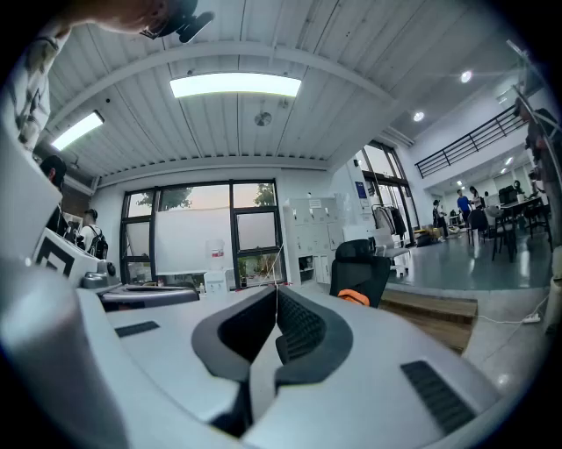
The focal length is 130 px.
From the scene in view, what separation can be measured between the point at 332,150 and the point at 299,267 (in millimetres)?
2388

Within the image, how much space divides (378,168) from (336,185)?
2.697 m

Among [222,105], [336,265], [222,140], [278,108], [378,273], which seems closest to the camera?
[378,273]

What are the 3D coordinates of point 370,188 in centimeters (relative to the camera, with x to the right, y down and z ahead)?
(281.8, -108.3, 362.4)

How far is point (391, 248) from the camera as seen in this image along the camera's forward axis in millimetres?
2200

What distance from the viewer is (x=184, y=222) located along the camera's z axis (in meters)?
2.312

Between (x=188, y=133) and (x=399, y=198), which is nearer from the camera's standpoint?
(x=188, y=133)

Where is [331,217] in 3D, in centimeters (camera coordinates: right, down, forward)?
(87.0, -9.6, 215.6)

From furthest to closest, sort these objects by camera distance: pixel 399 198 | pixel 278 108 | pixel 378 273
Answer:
pixel 399 198, pixel 278 108, pixel 378 273

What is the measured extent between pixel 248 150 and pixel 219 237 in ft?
5.655

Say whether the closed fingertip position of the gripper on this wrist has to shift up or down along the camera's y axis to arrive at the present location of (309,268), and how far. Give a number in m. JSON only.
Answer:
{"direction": "down", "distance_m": 0.664}

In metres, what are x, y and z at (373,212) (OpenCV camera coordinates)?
(2.472, -0.266, 3.082)

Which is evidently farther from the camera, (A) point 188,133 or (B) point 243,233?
(B) point 243,233

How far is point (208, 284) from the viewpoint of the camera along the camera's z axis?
1618mm

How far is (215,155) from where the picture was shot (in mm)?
2238

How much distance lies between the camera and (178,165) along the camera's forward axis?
6.793 feet

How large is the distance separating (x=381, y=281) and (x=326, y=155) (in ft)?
8.985

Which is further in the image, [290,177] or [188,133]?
[290,177]

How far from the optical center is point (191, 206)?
240.1cm

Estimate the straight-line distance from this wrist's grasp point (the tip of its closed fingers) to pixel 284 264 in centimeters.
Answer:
260.7

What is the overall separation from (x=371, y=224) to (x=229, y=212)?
10.879 feet

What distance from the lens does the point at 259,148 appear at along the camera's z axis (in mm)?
2263

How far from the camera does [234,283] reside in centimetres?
224.3

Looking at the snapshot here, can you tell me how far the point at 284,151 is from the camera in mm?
2417

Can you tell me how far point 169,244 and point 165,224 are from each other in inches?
17.02

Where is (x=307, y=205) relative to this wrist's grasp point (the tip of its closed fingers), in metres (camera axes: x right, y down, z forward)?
(0.457, -0.329, 1.997)

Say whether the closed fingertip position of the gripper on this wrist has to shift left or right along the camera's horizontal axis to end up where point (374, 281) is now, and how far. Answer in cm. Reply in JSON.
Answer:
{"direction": "right", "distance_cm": 60.5}
